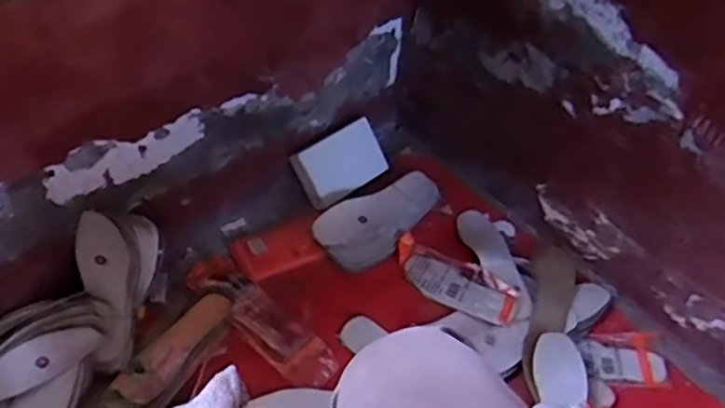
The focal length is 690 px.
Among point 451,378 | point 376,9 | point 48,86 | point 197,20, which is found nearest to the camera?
point 451,378

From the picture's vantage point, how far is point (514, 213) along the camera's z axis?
118.4 centimetres

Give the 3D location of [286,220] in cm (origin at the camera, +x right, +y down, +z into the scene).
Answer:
(-12.5, 2.7, 113.4)

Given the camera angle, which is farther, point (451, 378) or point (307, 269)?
point (307, 269)

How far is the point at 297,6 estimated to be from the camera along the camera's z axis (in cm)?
97.2

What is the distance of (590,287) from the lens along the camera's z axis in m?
1.09

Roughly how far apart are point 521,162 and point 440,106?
175mm

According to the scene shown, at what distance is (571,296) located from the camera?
1.06m

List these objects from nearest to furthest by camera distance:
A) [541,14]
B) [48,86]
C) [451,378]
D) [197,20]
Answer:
[451,378] → [48,86] → [197,20] → [541,14]

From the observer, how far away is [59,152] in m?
0.82

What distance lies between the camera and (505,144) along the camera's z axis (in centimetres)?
113.0

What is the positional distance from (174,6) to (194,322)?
0.45 m

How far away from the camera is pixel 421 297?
3.483ft

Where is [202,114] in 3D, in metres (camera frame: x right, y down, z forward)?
(-0.223, -0.125, 0.959)

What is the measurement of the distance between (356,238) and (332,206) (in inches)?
2.63

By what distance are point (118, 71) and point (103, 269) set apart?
0.29 meters

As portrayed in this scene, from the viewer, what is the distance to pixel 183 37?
0.84 meters

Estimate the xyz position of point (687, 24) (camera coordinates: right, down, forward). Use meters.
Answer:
(0.374, -0.207, 0.793)

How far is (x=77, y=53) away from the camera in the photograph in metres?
0.76

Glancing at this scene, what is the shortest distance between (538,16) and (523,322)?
0.45 meters

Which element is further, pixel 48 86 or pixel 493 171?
pixel 493 171

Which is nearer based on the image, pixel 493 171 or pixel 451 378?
pixel 451 378

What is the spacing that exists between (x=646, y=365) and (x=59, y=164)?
852mm
